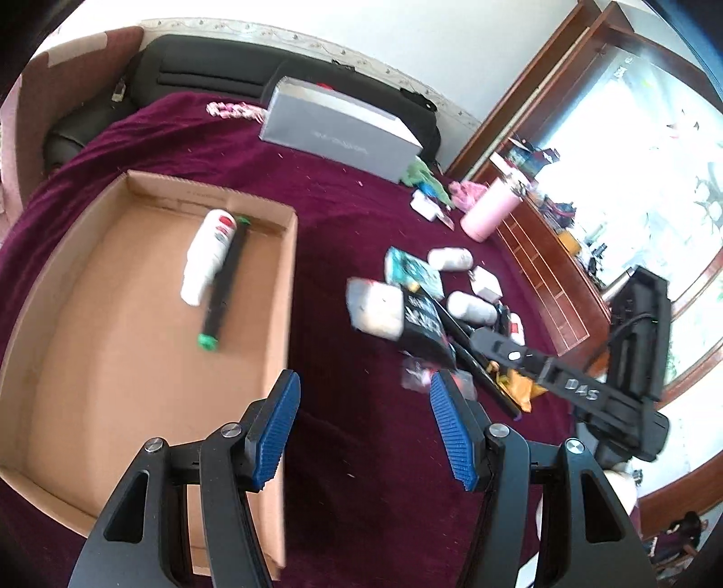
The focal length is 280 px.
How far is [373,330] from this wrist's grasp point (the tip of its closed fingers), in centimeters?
10.1

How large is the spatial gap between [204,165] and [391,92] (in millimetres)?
1386

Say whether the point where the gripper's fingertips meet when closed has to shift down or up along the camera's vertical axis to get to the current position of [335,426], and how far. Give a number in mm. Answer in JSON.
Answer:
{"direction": "down", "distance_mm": 55}

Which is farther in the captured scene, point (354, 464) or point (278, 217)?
point (278, 217)

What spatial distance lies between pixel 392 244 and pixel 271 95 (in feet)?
3.885

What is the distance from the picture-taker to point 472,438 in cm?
7.2

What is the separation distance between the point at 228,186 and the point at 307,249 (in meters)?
0.135

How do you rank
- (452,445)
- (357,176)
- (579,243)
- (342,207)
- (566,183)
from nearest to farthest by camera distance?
(452,445)
(342,207)
(357,176)
(579,243)
(566,183)

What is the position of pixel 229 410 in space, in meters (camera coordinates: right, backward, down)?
(-0.089, -0.161, 0.069)

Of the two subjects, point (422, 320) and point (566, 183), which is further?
point (566, 183)

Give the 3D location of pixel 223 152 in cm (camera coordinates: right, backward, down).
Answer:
(-20.3, -32.1, -22.4)

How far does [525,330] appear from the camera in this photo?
43.2cm

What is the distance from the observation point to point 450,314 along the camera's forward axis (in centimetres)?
33.8

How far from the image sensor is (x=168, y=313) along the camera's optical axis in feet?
0.569

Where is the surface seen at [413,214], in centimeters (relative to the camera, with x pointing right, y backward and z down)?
(8.9, -46.8, -16.3)

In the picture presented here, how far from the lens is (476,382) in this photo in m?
0.294

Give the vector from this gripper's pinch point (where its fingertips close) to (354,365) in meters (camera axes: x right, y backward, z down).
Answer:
(-0.007, -0.105, 0.016)

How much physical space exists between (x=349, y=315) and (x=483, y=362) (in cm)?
17.2

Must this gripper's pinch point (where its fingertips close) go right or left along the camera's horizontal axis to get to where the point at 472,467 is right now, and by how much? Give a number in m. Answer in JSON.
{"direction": "right", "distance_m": 0.032}

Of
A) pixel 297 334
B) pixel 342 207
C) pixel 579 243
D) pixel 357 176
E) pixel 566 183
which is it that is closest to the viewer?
pixel 297 334

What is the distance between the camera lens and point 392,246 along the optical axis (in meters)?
0.373

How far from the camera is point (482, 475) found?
0.203ft

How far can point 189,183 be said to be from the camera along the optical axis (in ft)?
0.693

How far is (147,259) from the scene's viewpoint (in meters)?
0.186

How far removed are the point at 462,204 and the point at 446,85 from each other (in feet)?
4.423

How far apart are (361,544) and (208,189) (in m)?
0.328

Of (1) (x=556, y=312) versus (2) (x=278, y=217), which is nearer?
(2) (x=278, y=217)
